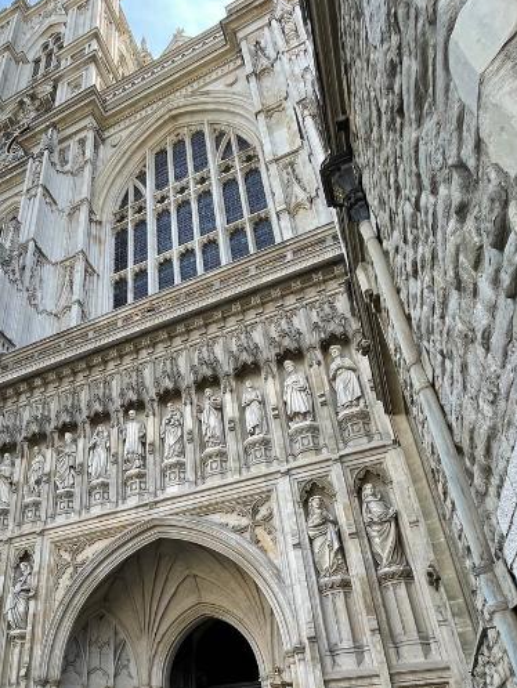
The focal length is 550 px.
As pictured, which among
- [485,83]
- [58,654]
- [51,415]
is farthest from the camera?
[51,415]

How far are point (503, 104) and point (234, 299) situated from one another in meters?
7.99

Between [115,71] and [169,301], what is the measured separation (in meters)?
20.1

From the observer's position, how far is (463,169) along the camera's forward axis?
210 cm

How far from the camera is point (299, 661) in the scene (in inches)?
243

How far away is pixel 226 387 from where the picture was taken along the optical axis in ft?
29.0

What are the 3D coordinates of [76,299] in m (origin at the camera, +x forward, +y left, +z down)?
(15.39, 5.10, -1.17)

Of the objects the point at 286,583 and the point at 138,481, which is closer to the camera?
the point at 286,583

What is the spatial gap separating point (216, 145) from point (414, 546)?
15.2 meters

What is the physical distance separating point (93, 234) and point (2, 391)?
8197 mm

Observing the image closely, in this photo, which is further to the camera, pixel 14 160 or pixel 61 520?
pixel 14 160

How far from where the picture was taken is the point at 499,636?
2964mm

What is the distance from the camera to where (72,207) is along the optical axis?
18.5 meters

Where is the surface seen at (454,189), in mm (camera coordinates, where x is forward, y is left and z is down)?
(2258, -754, -577)

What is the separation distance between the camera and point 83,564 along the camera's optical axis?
26.7ft

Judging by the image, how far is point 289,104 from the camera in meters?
14.9

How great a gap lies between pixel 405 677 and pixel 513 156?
5934 millimetres

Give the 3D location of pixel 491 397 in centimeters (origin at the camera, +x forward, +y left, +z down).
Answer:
(241, -101, 25)

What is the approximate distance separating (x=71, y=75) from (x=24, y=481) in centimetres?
2044

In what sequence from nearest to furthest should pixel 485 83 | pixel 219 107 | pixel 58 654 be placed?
1. pixel 485 83
2. pixel 58 654
3. pixel 219 107

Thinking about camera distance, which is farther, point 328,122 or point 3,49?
point 3,49

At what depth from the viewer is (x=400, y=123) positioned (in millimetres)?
3060

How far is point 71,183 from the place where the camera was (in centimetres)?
1957
